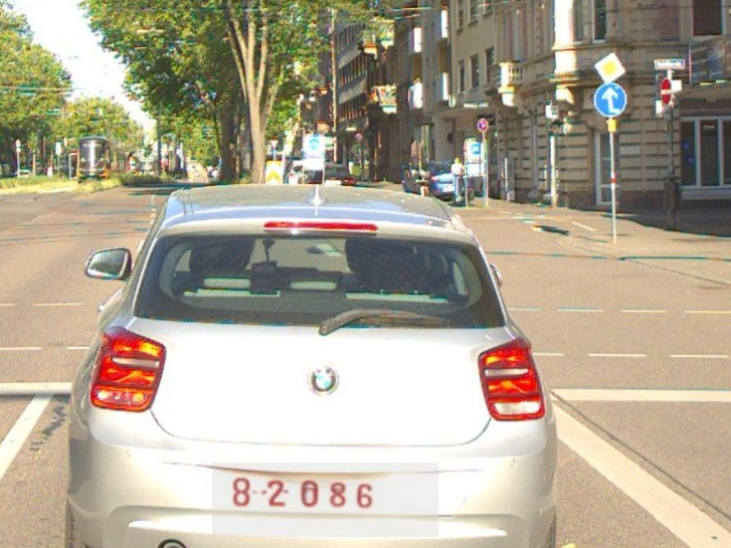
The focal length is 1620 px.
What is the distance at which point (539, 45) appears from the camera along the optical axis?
181ft

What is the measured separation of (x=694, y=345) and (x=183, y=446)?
9.55m

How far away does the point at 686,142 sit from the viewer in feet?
165

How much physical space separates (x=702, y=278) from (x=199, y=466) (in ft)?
59.3

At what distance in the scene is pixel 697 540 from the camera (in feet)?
22.8

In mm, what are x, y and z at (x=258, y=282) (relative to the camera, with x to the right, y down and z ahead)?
(-389, 26, 5937)

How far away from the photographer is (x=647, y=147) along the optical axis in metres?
50.0

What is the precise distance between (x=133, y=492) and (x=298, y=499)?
1.84ft

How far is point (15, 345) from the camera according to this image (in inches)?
520

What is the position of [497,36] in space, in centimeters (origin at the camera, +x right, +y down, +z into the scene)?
(517, -893, 6399)

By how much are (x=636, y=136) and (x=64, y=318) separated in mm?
36645

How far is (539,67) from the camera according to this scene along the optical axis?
5522 centimetres

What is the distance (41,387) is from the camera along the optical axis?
1082cm

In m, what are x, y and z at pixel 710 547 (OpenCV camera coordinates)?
(1.40, 1.06, 6.78)

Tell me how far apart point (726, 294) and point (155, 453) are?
15.4 m

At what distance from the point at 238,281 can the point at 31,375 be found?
5929 millimetres

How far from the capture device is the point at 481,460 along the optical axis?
5308mm

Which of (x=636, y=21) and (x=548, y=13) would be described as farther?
(x=548, y=13)

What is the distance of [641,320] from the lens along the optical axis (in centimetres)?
1620
